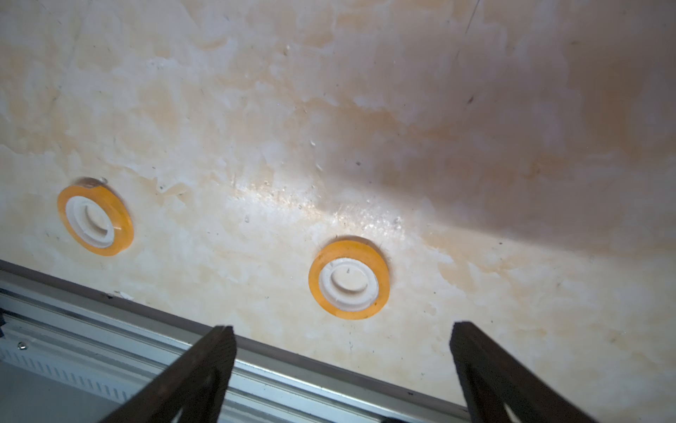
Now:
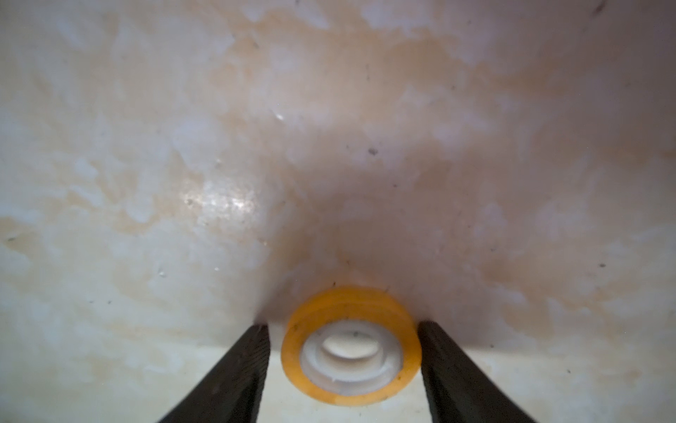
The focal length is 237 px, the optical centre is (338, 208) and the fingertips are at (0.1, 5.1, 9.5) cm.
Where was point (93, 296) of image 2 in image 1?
[210, 229]
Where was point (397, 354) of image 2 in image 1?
[375, 288]
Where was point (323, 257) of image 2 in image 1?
[331, 219]
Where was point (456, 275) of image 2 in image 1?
[407, 239]
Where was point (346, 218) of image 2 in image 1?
[343, 197]
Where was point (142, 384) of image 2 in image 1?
[224, 288]
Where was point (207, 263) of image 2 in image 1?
[270, 217]
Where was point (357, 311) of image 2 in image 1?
[354, 254]
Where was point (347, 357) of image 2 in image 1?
[344, 287]
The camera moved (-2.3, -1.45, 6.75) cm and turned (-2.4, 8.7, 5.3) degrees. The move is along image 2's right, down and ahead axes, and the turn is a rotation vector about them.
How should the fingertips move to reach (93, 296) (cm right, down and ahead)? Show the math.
Match in image 1: (210, 229)
Lens distortion: small
Without the rotation = (210, 229) rotated by (2.4, -8.7, -5.3) degrees = (162, 235)
Shift in x = 162 - 93 = 69 px
Pixels from centre = 162 - 338 = -176 px
Depth = (focal length · move right - pixels from centre · move ahead) / shift = (237 · (-2.3) - (-176) · 6.75) / 69 = (-545.1 - (-1188)) / 69 = 642.9 / 69 = 9.3 cm
Right of the camera ≈ -9.6 cm
Down from the camera ≈ 3.2 cm
From the fingertips = (right, down, depth) - fingertips = (-9.6, 3.2, 9.3) - (0.1, 5.1, 9.5) = (-9.7, -1.9, -0.2) cm
If I closed now, would that point be between the fingertips? no
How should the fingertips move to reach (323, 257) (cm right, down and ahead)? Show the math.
Match in image 1: (331, 219)
Lens distortion: small
Without the rotation = (331, 219) rotated by (2.4, -8.7, -5.3) degrees = (295, 211)
Shift in y = 211 - 257 = -46 px
Pixels from centre = 211 - 208 = 3 px
Depth = (focal length · move down - pixels from centre · move ahead) / shift = (237 · (-1.45) - 3 · 6.75) / (-46) = (-343.65 - 20.25) / (-46) = -363.9 / (-46) = 7.9 cm
Right of the camera = (x - centre x) · depth / focal length = (323 - 338) · 7.9 / 237 = -0.5 cm
Down from the camera = (y - centre y) · depth / focal length = (257 - 208) · 7.9 / 237 = 1.6 cm
From the fingertips = (right, down, depth) - fingertips = (-0.5, 1.6, 7.9) - (0.1, 5.1, 9.5) = (-0.6, -3.5, -1.6) cm
If I closed now, would that point be between the fingertips? no
